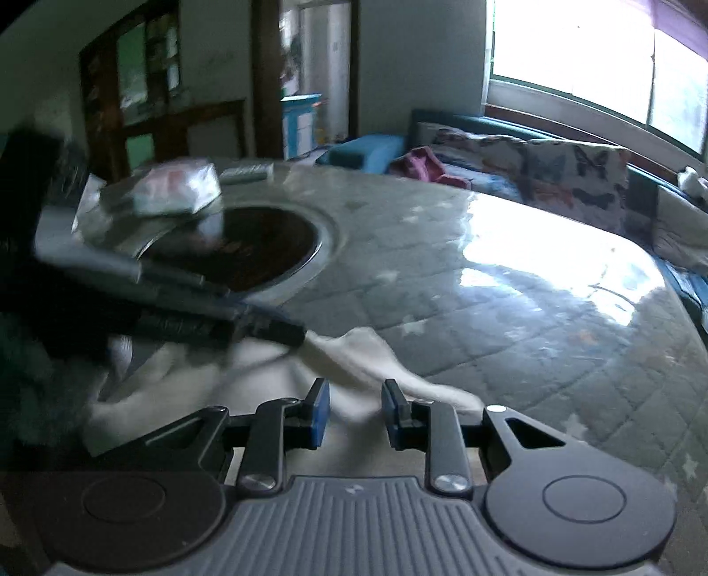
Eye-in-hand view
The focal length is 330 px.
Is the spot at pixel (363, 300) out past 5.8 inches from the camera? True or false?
True.
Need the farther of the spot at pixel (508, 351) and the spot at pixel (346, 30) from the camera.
The spot at pixel (346, 30).
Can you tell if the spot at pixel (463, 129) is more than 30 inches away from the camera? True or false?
True.
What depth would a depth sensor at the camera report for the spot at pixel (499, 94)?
74.5 inches.
